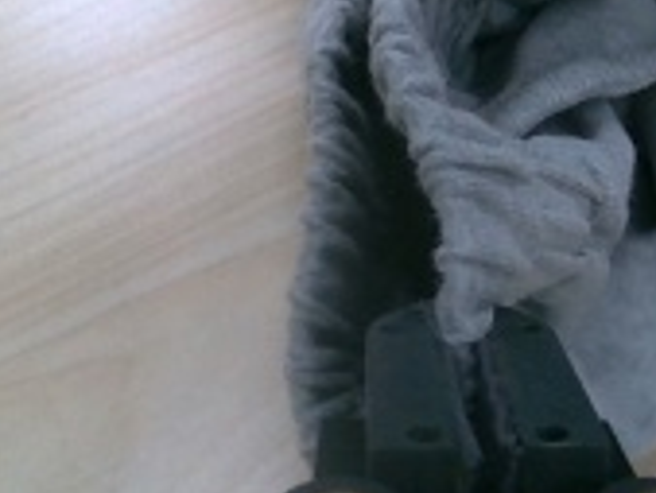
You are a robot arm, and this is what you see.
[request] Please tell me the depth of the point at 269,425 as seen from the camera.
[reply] 15.5 cm
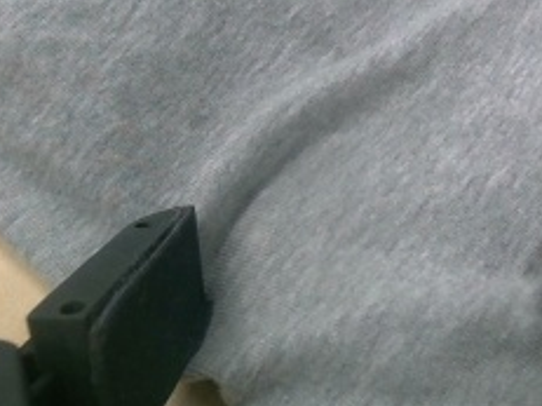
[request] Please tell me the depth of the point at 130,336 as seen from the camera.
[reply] 7.1 cm
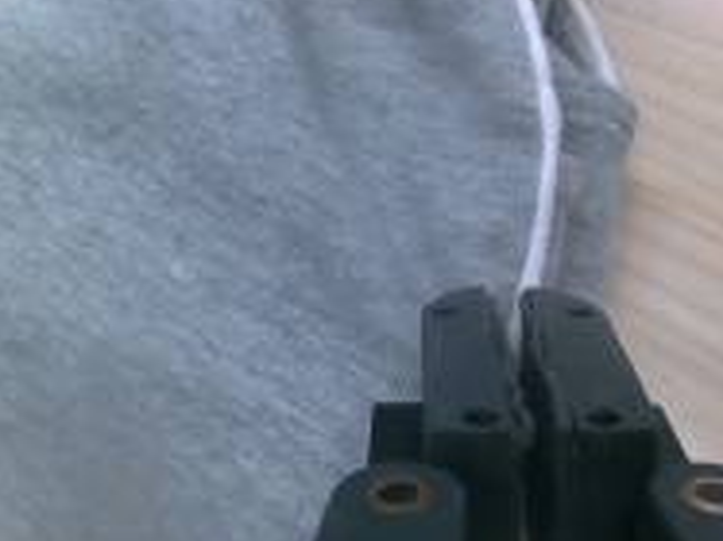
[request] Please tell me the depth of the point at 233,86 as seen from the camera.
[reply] 14.2 cm
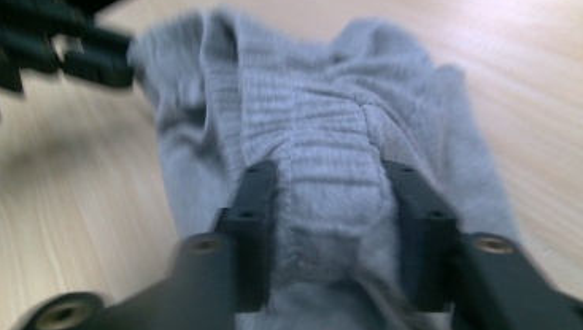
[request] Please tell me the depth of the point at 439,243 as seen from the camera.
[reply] 7.4 cm
